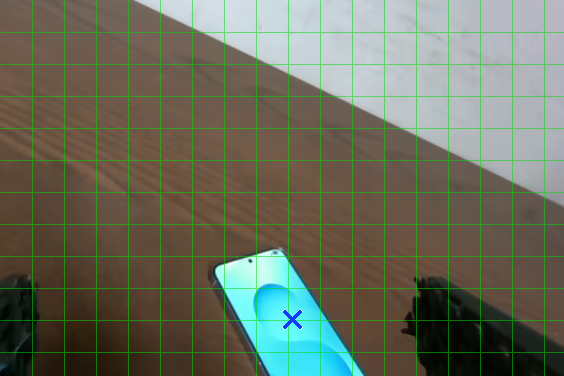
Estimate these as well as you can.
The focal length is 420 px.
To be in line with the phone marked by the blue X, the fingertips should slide 5 centimetres right.
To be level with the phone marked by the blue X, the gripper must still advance 13 centimetres.
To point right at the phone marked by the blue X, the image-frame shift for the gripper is down.
